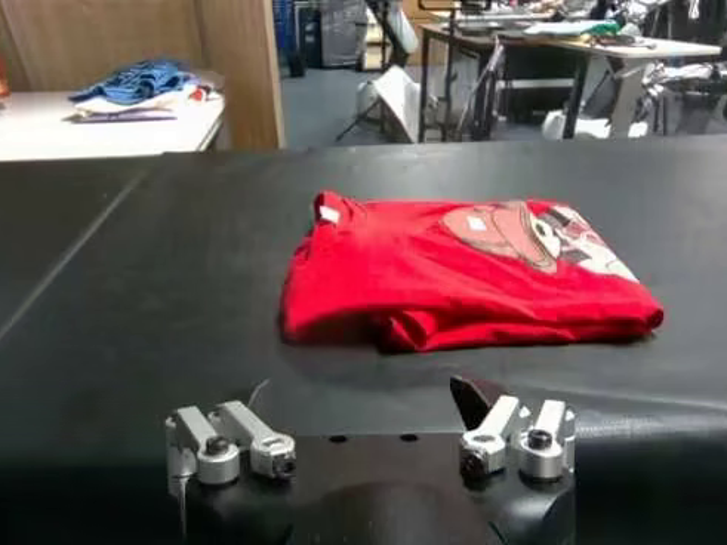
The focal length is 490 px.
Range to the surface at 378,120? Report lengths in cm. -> 377.1 cm.
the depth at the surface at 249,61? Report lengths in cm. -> 114.7 cm.
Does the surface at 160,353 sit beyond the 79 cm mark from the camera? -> No.
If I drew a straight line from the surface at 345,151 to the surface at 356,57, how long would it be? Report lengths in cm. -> 565.5 cm.
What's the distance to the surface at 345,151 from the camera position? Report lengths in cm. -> 74.1 cm.
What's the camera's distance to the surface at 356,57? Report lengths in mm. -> 5856 mm.
